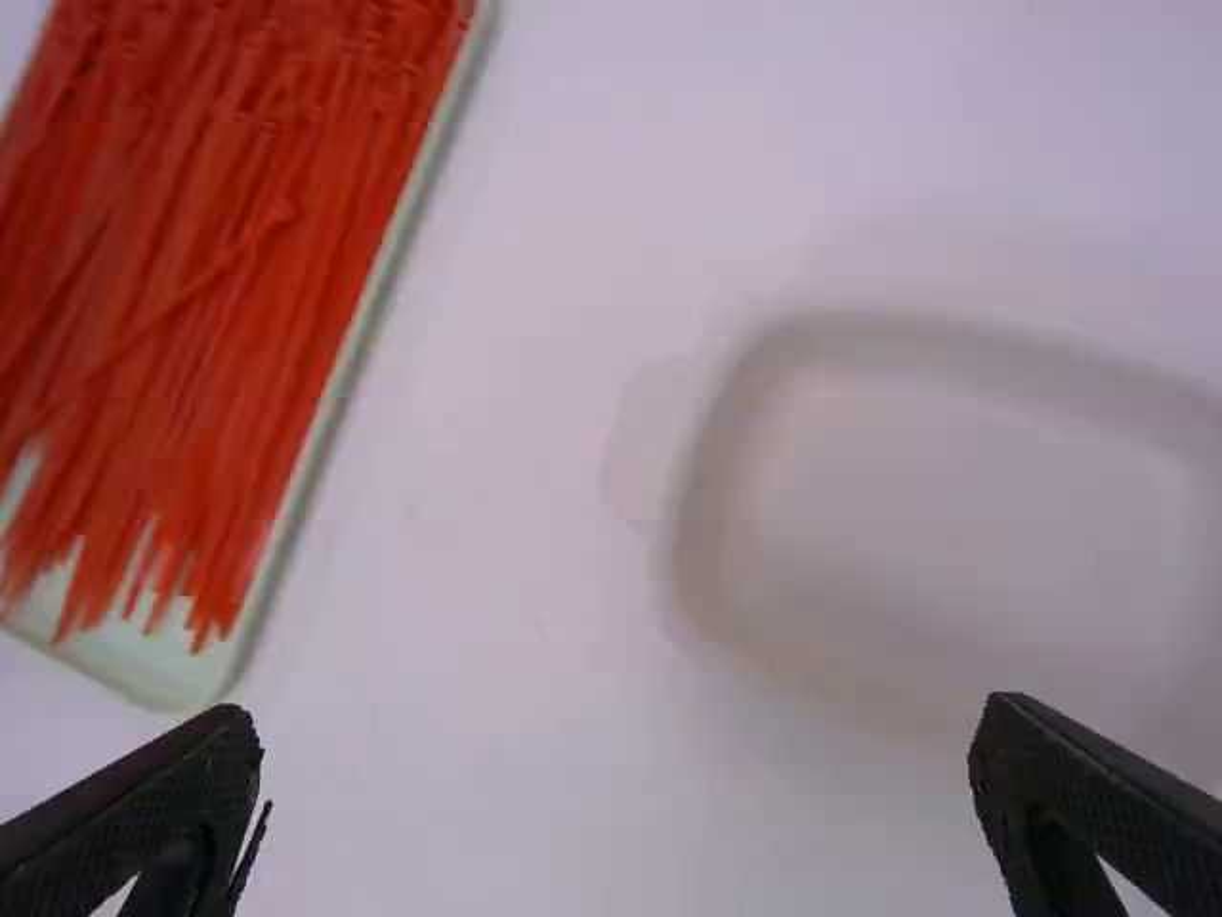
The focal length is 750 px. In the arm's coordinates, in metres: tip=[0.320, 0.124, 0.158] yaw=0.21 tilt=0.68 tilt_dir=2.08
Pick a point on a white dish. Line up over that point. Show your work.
White dish: pixel (707, 533)
Where the gripper would land: (745, 656)
Gap right in the picture ≈ -0.013 m
Gap up in the picture ≈ 0.046 m
Picture right, in the arm's axes = (cos(yaw), sin(yaw)) = (cos(0.21), sin(0.21)) = (0.978, 0.208)
Picture up, in the arm's axes = (-sin(yaw), cos(yaw)) = (-0.208, 0.978)
Move = gap right · picture right + gap up · picture up = -0.013 · (0.978, 0.208) + 0.046 · (-0.208, 0.978) = (-0.022, 0.042) m
New position = tip + move = (0.320, 0.124) + (-0.022, 0.042) = (0.298, 0.166) m
Length of the move = √((-0.022)² + 0.042²) = 0.047 m
Already lined up (within 0.02 m)? 0.047 ≥ 0.02, so no
